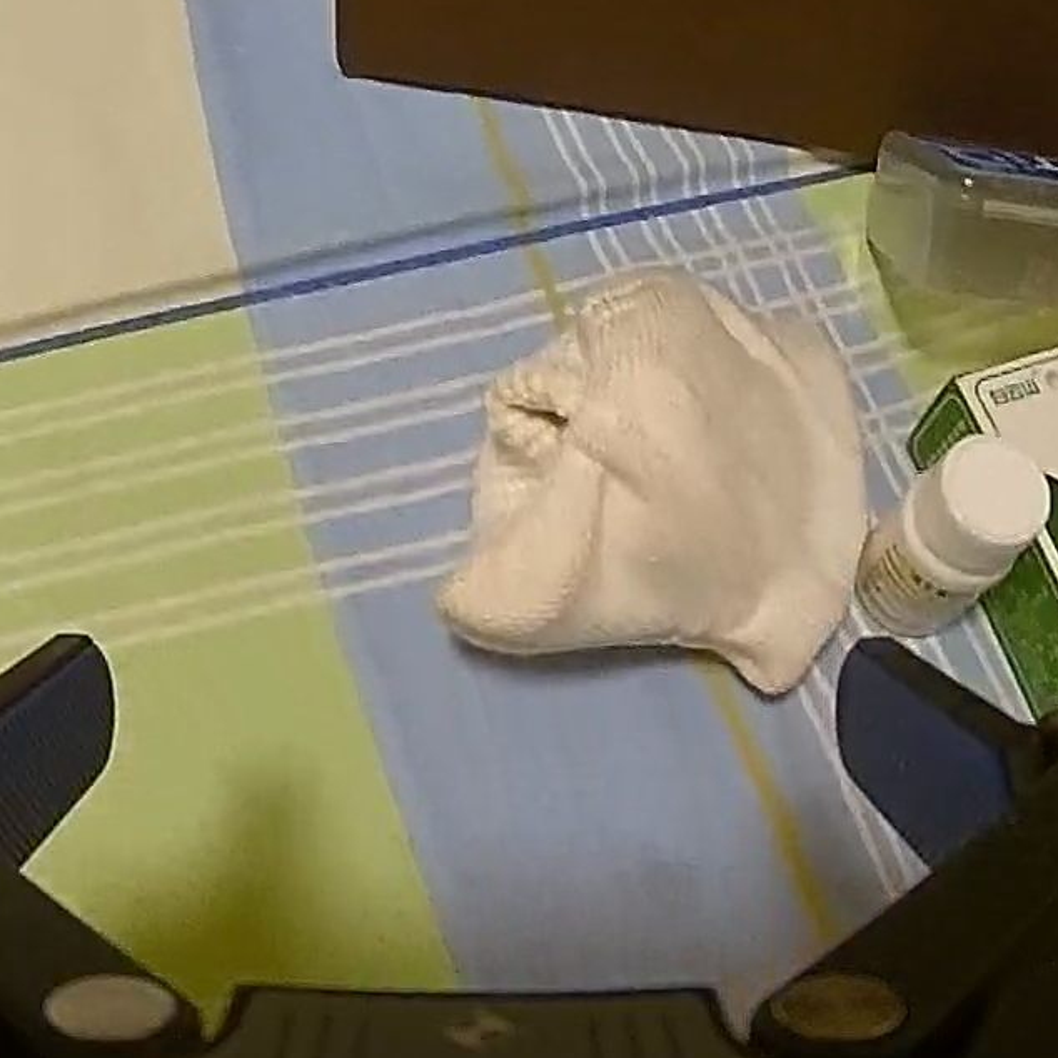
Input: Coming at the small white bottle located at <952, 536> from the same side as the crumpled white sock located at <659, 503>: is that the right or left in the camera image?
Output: Left
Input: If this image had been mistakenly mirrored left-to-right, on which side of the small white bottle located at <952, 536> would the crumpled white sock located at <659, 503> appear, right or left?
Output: Right
